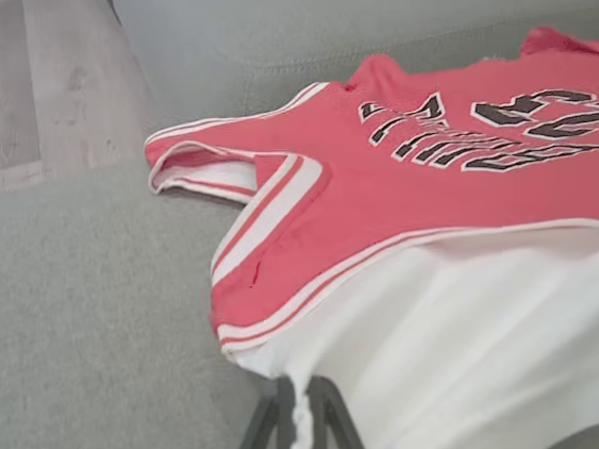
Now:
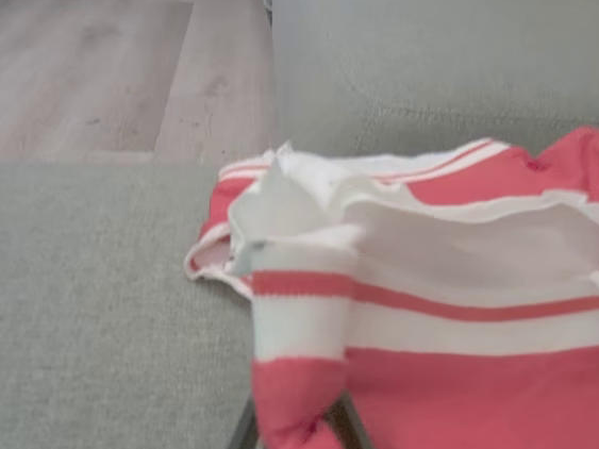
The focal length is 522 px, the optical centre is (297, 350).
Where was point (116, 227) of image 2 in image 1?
[103, 222]
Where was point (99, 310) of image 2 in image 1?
[127, 279]
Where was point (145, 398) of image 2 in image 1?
[188, 319]
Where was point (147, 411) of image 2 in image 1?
[194, 326]
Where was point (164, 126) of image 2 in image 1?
[41, 132]
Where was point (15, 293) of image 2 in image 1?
[59, 286]
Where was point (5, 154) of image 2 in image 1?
out of view
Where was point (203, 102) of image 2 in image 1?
[71, 98]
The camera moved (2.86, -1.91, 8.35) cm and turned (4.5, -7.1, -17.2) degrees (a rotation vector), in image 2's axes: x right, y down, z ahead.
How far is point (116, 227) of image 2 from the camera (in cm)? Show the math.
Match in image 1: (103, 222)
Lens distortion: small
Without the rotation = (103, 222) rotated by (-4.5, 7.1, 17.2) degrees = (213, 228)
Shift in x = 213 - 116 = 97 px
Pixels from centre = 213 - 297 = -84 px
Depth = (focal length * move right - pixels from centre * move ahead) / shift = (522 * 2.86 - (-84) * 8.35) / 97 = (1492.92 - (-701.4)) / 97 = 2194.32 / 97 = 22.6 cm
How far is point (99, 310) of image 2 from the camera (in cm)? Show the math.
Match in image 1: (127, 279)
Lens distortion: small
Without the rotation = (127, 279) rotated by (-4.5, 7.1, 17.2) degrees = (218, 286)
Shift in x = 218 - 99 = 119 px
Pixels from centre = 218 - 297 = -79 px
Depth = (focal length * move right - pixels from centre * move ahead) / shift = (522 * 2.86 - (-79) * 8.35) / 119 = (1492.92 - (-659.65)) / 119 = 2152.57 / 119 = 18.1 cm
